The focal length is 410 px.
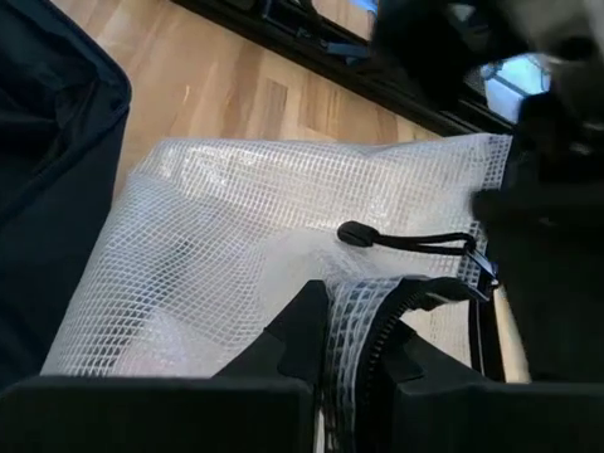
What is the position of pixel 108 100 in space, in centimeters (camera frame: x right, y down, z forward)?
(-11.2, -7.3, 23.2)

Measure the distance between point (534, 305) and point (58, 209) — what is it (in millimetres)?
210

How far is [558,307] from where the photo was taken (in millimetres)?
101

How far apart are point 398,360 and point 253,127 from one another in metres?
0.326

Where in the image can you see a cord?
(400, 243)

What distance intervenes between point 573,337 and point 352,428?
0.061 meters

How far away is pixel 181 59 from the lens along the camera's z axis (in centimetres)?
36.6

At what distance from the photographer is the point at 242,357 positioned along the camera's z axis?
63mm

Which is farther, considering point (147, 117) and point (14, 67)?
point (147, 117)

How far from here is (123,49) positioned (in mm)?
340

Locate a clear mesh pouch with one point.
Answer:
[251,239]

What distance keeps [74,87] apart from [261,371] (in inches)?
9.47

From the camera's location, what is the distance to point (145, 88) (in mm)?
330

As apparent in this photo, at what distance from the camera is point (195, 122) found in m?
0.335

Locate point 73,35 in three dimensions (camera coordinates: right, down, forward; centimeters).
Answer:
(-13.2, -11.0, 23.1)

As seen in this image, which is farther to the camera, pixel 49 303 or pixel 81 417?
pixel 49 303

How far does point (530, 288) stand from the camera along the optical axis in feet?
0.347

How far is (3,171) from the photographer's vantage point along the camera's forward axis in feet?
0.760

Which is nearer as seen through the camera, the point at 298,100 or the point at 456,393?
the point at 456,393
